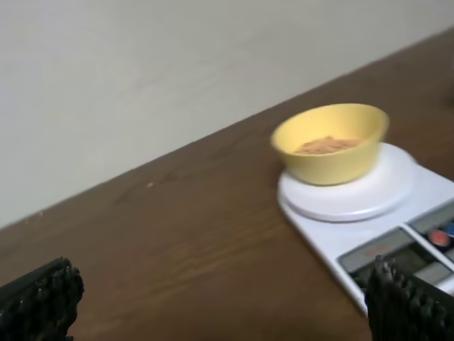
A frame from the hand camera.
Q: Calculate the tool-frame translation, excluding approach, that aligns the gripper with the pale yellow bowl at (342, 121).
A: right 14.2 centimetres, down 3.8 centimetres
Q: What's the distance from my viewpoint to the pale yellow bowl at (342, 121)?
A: approximately 37.4 centimetres
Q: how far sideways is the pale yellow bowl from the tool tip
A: right 14.2 centimetres
